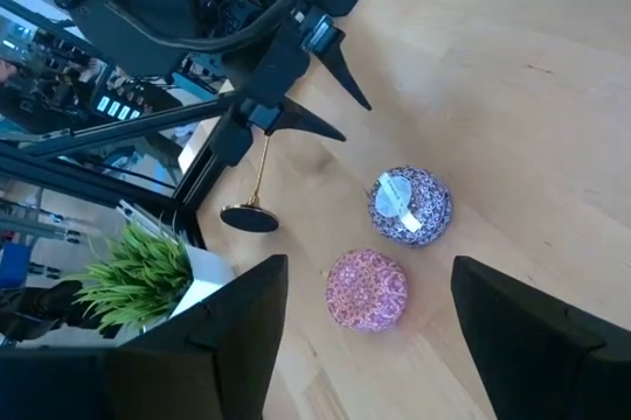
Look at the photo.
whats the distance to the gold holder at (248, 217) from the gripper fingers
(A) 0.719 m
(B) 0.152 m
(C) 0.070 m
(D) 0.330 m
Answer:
D
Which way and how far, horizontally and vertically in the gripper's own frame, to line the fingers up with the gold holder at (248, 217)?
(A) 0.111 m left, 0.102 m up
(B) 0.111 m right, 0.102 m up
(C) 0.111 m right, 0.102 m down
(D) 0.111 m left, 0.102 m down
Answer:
D
